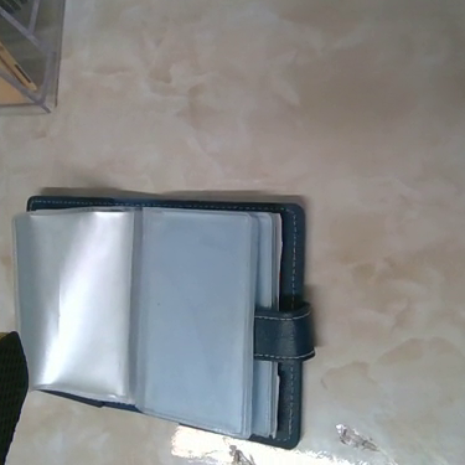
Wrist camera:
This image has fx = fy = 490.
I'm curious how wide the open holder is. It's about 10.2 centimetres across.
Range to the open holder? Estimated at 22.7 centimetres.
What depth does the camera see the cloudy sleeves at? Looks like 24.4 centimetres.
